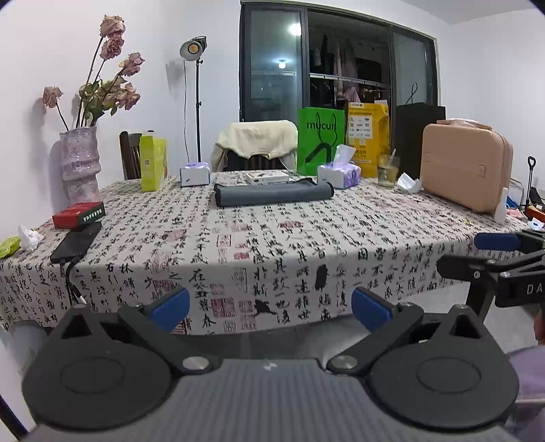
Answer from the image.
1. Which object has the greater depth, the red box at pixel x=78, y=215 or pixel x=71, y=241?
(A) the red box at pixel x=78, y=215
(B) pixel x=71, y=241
(A) the red box at pixel x=78, y=215
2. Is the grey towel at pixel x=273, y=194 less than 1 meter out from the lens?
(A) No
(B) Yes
(B) Yes
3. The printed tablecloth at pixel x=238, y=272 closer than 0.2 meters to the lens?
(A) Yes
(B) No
(B) No
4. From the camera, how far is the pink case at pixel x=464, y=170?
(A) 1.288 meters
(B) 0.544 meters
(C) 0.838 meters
(B) 0.544 meters
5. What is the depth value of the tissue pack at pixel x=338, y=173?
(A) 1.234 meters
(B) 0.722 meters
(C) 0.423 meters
(B) 0.722 meters
